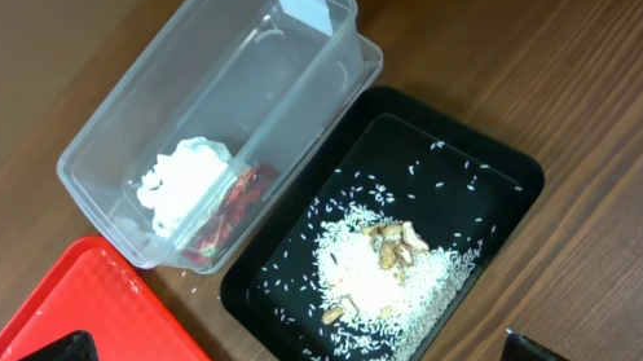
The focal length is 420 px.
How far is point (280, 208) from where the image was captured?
0.421 metres

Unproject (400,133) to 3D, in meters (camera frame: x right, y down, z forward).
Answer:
(0.080, -0.047, 0.437)

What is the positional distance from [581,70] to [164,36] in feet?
1.363

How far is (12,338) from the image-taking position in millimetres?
495

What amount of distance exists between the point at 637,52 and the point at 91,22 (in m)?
0.659

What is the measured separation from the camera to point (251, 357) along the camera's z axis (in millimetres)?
408

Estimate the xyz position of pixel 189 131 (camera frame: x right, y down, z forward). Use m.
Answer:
(-0.165, -0.061, 0.519)

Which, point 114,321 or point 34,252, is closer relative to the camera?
point 114,321

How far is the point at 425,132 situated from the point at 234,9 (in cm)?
26.4

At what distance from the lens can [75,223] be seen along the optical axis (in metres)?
0.531

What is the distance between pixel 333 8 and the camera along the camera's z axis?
419 mm

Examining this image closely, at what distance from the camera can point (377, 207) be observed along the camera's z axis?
16.47 inches

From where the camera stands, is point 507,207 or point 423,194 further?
point 423,194

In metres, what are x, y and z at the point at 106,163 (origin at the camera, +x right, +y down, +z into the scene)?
(-0.253, -0.020, 0.481)

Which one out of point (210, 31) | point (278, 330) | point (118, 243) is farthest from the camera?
point (210, 31)

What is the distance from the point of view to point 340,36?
0.380 meters

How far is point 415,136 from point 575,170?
14.2 centimetres

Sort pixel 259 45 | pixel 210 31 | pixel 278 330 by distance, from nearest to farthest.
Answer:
1. pixel 278 330
2. pixel 210 31
3. pixel 259 45

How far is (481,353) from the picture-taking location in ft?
1.162

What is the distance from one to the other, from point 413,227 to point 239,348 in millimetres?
211

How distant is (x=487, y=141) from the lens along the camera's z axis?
1.224 ft

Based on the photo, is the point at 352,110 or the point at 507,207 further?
the point at 352,110

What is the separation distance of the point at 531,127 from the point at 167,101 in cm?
40.1
